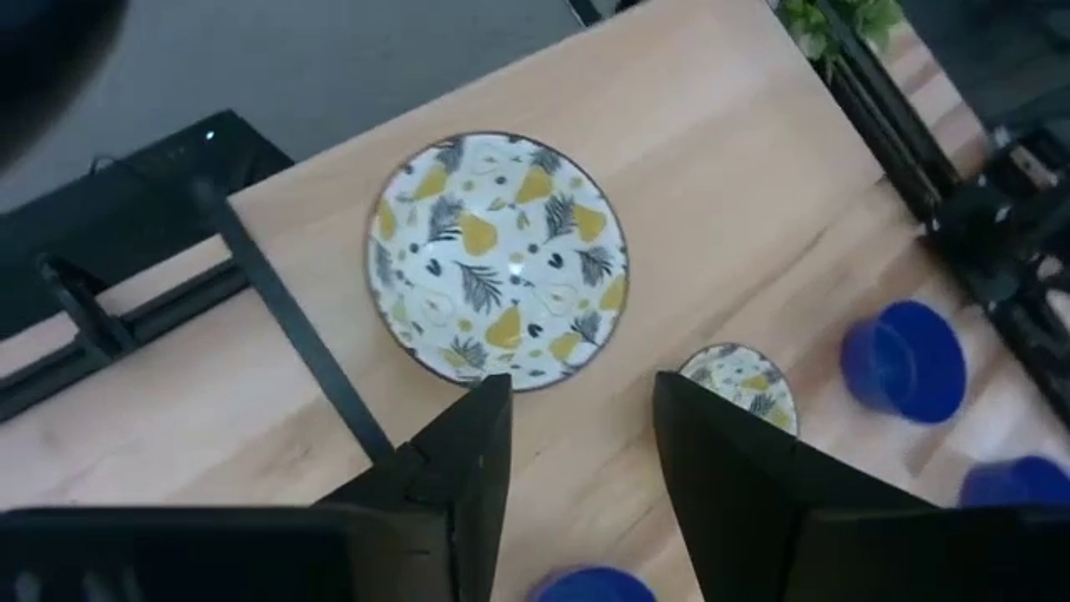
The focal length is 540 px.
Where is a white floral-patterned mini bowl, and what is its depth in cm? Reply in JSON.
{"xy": [729, 368], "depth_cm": 45.6}
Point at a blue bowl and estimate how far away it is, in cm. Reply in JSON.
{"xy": [900, 352], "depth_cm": 56.3}
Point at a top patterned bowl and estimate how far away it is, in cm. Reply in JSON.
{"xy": [499, 253], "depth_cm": 28.3}
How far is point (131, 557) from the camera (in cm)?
3.6
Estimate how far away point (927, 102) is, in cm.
65.9
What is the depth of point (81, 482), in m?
0.35
